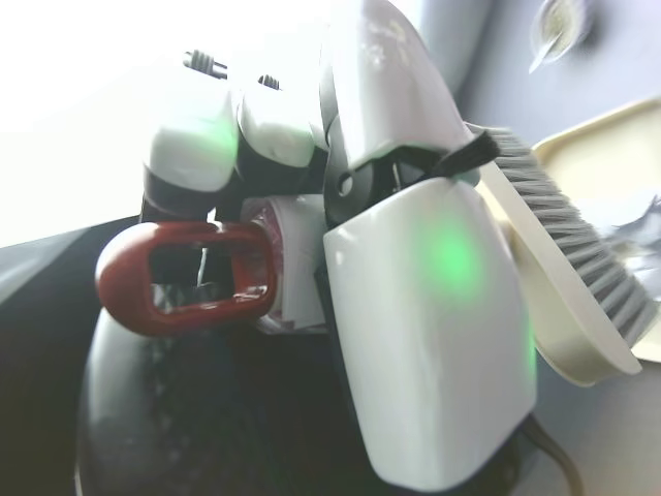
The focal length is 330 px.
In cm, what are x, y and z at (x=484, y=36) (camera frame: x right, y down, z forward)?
(15.5, -23.2, 32.0)

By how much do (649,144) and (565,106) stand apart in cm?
7.9

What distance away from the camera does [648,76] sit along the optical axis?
0.617 ft

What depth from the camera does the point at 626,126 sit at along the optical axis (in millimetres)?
207

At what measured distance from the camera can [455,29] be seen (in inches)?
12.36

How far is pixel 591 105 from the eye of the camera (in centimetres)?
23.2

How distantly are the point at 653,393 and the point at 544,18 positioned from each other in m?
0.300

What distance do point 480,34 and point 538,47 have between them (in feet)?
0.367

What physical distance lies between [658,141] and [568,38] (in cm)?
9.3

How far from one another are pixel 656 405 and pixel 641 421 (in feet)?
0.081

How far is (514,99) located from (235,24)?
263 millimetres

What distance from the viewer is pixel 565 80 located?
0.246 metres

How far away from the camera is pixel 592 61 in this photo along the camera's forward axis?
0.721 feet

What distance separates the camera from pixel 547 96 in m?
0.267

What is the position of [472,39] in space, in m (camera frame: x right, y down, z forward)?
(0.145, -0.234, 0.328)

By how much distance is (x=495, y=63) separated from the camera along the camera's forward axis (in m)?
0.317

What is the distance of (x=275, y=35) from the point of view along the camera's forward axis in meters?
0.284

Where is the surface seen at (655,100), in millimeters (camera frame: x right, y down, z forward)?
(199, -102, 187)
